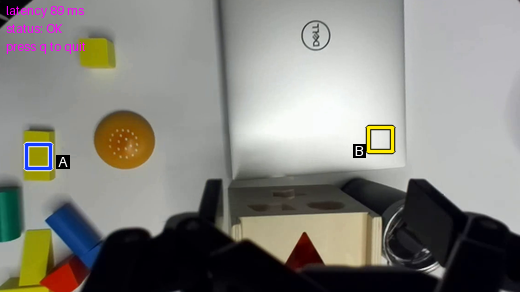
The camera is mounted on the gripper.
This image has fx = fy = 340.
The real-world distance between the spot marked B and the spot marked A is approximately 41.9 cm.
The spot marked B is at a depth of 44.5 cm.
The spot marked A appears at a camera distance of 38.8 cm.
